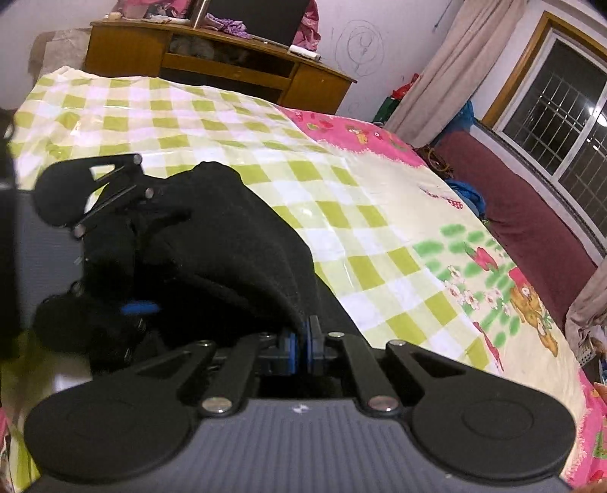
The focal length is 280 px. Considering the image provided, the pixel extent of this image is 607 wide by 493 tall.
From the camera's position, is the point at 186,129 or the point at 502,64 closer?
the point at 186,129

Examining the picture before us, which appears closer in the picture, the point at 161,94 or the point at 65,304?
the point at 65,304

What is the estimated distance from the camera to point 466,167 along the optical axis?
1726mm

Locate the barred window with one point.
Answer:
(562, 114)

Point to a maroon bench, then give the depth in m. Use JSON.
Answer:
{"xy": [531, 228], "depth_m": 1.400}

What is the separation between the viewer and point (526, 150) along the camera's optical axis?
5.135 feet

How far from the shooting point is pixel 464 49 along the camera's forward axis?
1.50 meters

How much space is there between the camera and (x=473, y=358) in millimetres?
382

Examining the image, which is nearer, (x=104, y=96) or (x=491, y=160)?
(x=104, y=96)

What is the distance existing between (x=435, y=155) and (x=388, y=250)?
5.433 feet

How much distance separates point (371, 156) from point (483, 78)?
177.7 centimetres

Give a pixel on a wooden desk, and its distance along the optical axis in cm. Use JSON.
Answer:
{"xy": [228, 65], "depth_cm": 101.3}

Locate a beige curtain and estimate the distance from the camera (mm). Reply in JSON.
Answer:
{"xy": [436, 76], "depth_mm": 1729}

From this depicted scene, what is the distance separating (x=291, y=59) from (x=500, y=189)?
1568 mm

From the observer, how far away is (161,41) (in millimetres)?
798

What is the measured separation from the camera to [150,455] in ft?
0.12

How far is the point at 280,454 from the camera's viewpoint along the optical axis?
41 millimetres

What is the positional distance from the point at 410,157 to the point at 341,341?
1176 mm

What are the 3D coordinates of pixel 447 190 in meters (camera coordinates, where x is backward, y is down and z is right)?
(-0.979, -0.258, 0.579)

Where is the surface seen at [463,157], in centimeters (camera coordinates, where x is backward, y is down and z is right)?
(-175.1, -73.1, 121.3)

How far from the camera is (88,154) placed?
0.34 m
